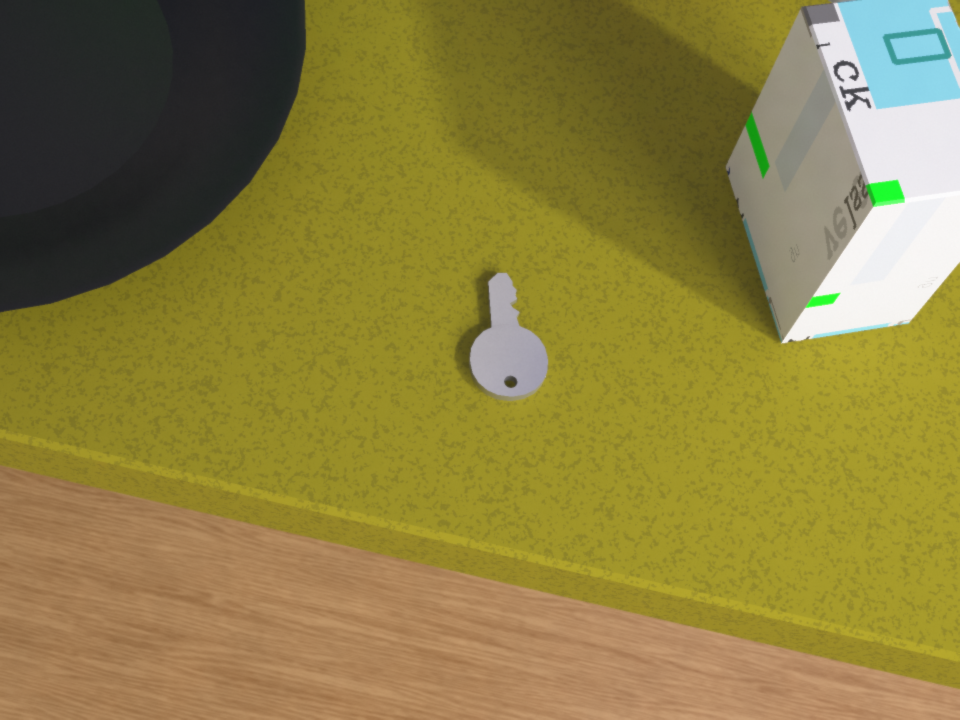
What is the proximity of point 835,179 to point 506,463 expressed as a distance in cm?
12.4

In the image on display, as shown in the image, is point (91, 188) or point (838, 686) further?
point (838, 686)

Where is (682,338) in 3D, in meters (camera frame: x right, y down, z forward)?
(0.063, -0.007, 0.469)

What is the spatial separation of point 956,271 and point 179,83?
0.841 feet

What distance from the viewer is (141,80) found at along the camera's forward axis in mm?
483

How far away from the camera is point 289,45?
471 millimetres

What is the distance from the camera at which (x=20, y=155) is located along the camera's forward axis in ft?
1.534

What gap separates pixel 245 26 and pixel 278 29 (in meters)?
0.013

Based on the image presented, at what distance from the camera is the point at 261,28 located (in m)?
0.479

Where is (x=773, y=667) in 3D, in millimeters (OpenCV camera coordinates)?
(272, 285, 1406)

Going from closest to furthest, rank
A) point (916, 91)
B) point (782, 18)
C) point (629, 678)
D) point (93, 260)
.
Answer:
point (916, 91) < point (93, 260) < point (782, 18) < point (629, 678)

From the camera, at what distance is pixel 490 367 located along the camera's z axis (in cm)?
45.5

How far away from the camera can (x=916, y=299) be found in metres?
0.462

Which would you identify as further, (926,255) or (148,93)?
(148,93)

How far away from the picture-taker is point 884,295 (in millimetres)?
453

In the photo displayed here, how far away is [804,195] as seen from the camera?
1.433 feet

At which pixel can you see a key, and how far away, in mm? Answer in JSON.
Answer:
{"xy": [507, 349], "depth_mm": 458}

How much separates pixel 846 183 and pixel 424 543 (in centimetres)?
15.7
